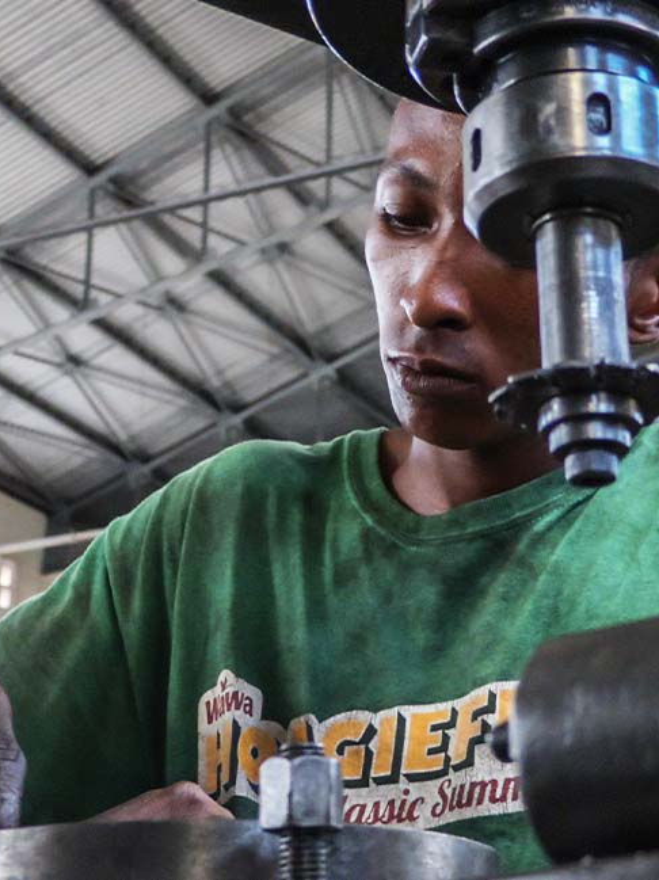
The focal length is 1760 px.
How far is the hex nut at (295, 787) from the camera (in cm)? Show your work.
Endpoints: (301, 744), (301, 829)
Physical size ≈ 2.4 cm
Size in pixels = 829 − 744 = 85 px
Distance from the camera = focal length × physical size ÷ size in pixels = 1760 × 2.4 ÷ 85 = 49.7 cm
